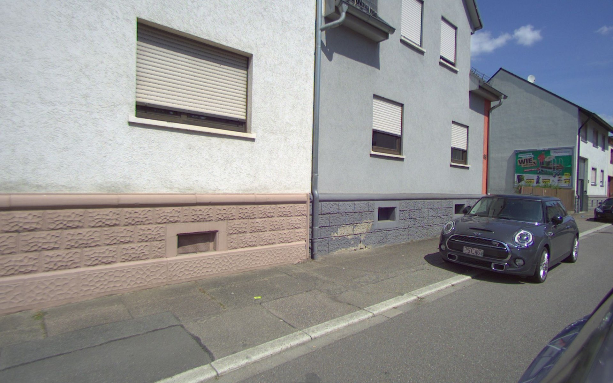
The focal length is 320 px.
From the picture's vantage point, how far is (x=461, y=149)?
11.1m

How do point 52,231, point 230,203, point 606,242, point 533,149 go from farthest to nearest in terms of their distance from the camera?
point 533,149, point 606,242, point 230,203, point 52,231

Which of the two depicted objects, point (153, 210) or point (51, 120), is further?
point (153, 210)

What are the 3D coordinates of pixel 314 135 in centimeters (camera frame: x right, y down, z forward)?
(24, -99, 619)

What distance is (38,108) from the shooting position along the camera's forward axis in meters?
3.61

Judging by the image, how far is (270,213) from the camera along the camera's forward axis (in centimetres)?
555

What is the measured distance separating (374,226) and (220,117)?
4.22 metres

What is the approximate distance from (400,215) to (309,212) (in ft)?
10.2

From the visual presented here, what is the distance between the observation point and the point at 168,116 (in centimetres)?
463

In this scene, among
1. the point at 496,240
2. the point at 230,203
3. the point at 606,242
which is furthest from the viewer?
the point at 606,242

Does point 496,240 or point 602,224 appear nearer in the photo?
point 496,240

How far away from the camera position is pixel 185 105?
477 centimetres

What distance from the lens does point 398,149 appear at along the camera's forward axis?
8.21 metres

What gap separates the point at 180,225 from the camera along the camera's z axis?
4.57 m

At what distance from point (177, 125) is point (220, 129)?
65cm

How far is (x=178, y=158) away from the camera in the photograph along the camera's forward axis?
15.1 feet

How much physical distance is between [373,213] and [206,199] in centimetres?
406

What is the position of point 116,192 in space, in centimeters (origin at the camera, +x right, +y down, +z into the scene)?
(-239, 6, 408)

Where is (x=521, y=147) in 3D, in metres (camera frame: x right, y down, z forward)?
(17.30, -3.04, 25.01)

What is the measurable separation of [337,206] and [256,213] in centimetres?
197

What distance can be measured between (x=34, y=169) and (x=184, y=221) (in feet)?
5.90

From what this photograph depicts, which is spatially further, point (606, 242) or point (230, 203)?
point (606, 242)

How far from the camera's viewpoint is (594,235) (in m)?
11.2
